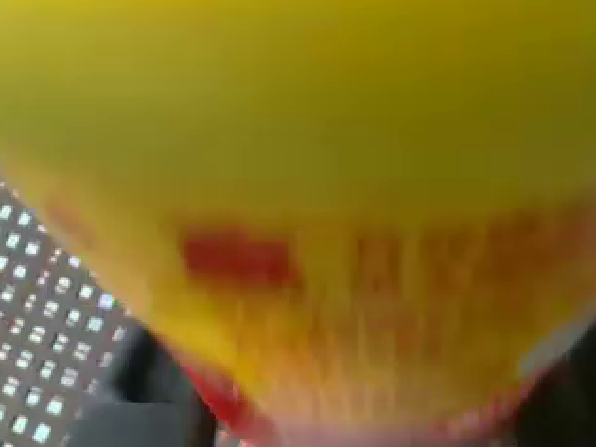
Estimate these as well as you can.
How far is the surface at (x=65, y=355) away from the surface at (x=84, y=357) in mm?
8 millimetres.
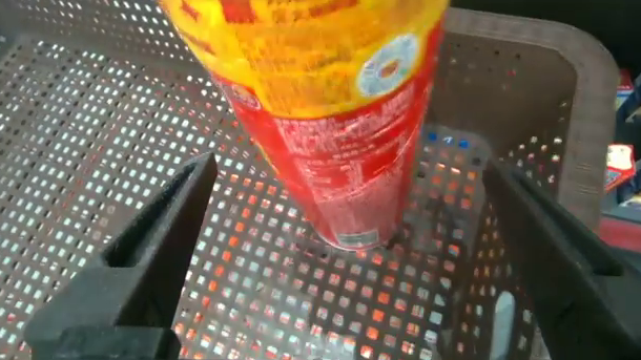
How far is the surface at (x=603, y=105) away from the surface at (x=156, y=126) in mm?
301 millimetres.
